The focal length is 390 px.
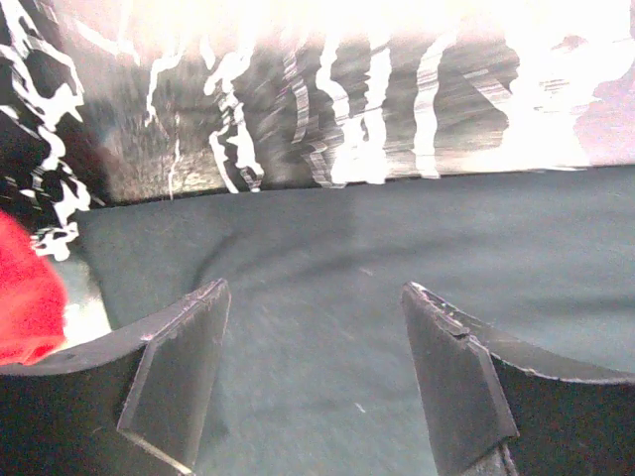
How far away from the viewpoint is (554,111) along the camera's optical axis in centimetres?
20.9

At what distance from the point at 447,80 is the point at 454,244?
0.09 meters

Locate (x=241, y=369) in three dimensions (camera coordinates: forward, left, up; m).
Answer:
(0.227, 0.045, -0.075)

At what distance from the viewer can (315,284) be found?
218 mm

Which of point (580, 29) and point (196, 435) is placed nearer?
point (196, 435)

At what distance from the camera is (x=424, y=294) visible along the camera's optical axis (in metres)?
0.13

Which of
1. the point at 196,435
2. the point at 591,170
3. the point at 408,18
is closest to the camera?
the point at 196,435

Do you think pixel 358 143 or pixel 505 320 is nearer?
pixel 358 143

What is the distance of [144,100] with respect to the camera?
18.7 cm

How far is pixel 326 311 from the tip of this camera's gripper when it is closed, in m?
0.08

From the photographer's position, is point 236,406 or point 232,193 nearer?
point 232,193

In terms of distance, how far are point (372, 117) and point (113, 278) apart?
0.16 m

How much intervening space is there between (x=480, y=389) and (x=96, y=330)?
0.21m

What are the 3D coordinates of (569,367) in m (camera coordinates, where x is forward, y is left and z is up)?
(0.071, -0.046, -0.023)

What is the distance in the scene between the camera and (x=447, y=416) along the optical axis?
0.327 feet

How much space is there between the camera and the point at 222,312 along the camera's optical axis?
142mm

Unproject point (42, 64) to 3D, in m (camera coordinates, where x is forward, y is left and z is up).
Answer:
(0.179, 0.129, 0.083)

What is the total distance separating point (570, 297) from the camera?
238mm

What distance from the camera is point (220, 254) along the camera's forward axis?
209 mm

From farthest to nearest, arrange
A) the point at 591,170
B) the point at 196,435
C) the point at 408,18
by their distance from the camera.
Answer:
the point at 591,170 > the point at 408,18 > the point at 196,435

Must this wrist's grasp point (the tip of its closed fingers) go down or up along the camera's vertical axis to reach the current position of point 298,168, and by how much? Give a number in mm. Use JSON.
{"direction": "up", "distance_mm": 58}

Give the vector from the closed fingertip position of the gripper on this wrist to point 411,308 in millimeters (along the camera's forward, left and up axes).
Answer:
(-10, -35, -5)

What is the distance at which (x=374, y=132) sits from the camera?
0.20 meters

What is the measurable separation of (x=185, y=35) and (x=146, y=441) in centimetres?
17.5

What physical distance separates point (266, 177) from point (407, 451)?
0.655ft

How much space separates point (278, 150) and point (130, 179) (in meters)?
0.08

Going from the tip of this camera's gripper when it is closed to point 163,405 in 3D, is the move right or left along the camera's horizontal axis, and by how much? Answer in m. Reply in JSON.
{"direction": "left", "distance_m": 0.034}
